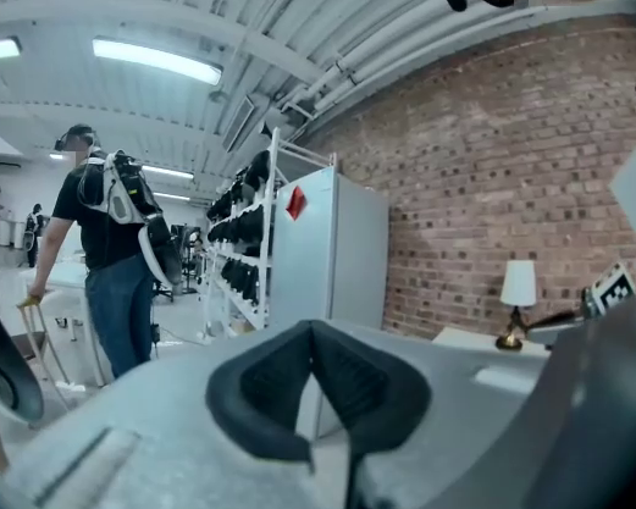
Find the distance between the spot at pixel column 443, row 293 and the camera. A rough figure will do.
94 cm

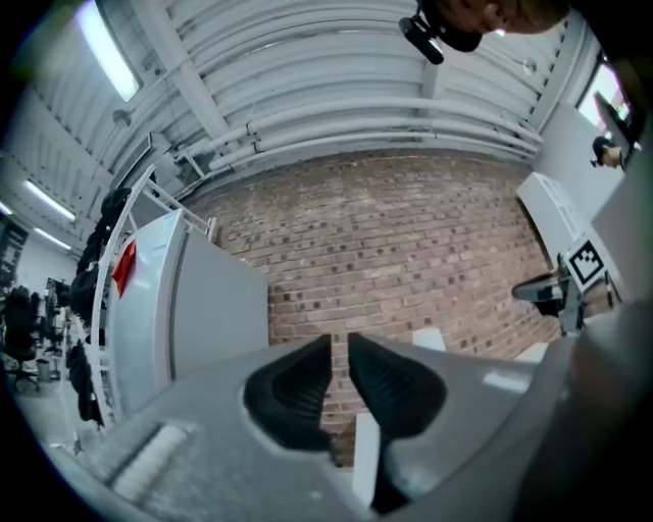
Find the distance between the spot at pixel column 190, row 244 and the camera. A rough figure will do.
33 cm

